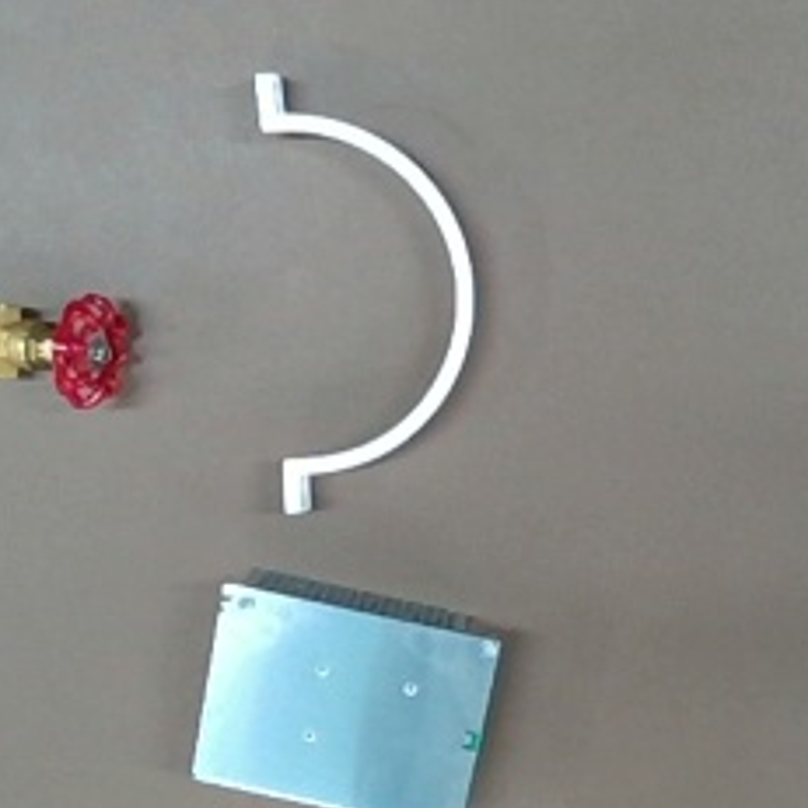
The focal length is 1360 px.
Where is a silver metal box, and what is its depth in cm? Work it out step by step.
Pixel: (344, 694)
Edge pixels: (211, 671), (485, 730)
Size in pixels = √((485 − 211)² + (730 − 671)²) = 280 px
True size ≈ 13.0 cm
Depth = focal length × true size ÷ size in pixels = 1360 × 13.0 ÷ 280 = 63.1 cm
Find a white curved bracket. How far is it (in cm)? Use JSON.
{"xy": [274, 117], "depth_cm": 59.6}
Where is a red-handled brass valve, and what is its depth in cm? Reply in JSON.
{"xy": [15, 344], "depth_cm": 62.2}
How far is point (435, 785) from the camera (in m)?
0.634
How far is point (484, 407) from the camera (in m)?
0.636
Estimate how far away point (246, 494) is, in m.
0.653
